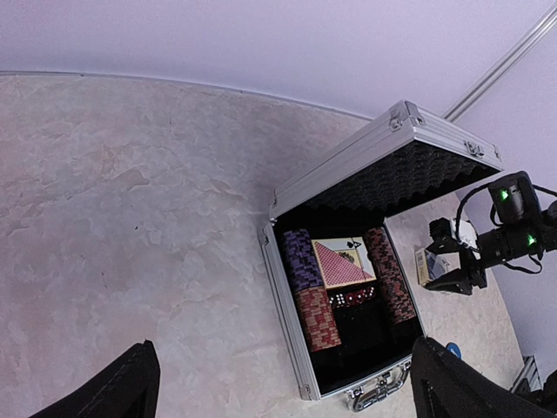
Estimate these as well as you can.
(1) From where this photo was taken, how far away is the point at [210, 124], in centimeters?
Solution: Estimated at 43.8 cm.
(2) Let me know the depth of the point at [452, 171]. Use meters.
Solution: 0.299 m.
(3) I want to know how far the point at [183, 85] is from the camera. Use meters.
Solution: Somewhere near 0.454 m.
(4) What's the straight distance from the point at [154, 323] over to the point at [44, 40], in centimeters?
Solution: Around 42.3 cm, point to point.
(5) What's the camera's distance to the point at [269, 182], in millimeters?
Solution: Approximately 433 mm.
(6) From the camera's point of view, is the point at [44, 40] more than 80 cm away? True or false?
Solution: false
